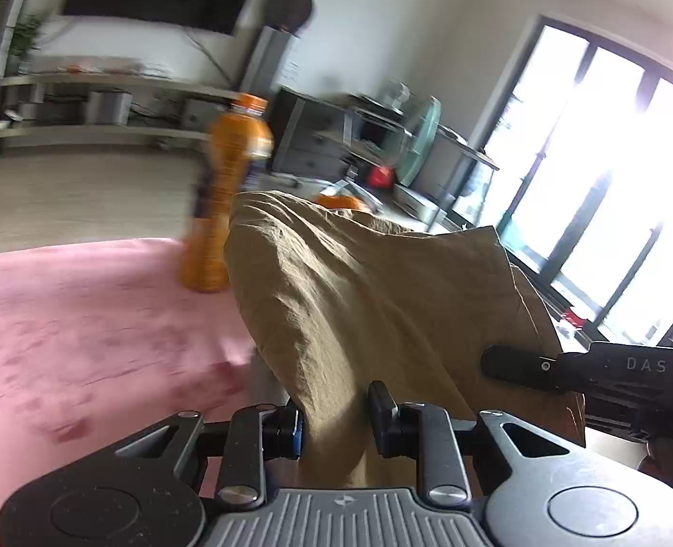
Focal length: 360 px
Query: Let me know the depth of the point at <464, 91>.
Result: around 265.9 cm
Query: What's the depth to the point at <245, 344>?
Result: around 46.8 cm
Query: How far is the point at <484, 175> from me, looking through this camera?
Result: around 276.4 cm
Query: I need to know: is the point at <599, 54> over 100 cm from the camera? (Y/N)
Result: Y
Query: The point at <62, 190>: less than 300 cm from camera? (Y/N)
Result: Y
